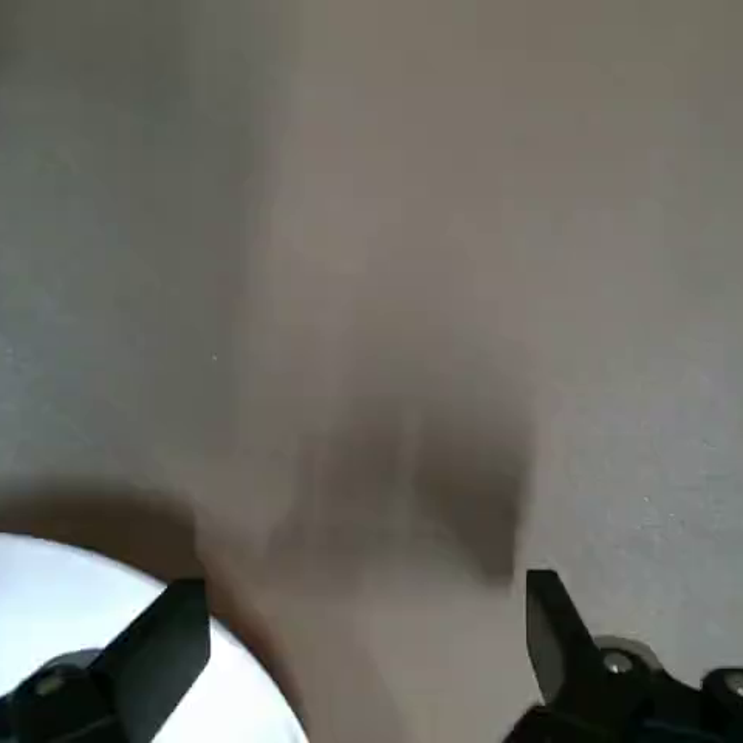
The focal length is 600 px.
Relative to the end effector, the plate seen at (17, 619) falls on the left.
